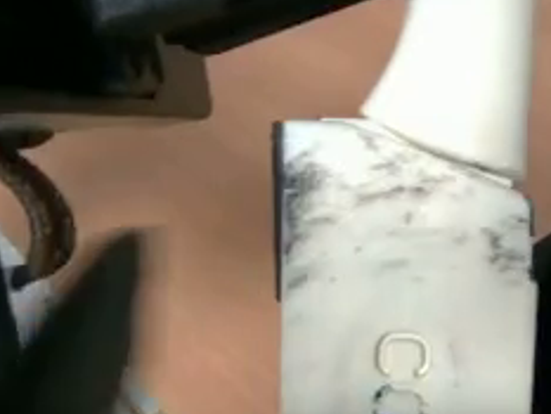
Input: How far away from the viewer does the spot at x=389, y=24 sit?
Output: About 741 mm
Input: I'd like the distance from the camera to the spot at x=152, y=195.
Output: About 652 mm
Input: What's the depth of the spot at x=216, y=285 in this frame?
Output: About 560 mm
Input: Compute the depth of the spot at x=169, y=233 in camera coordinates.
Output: About 611 mm
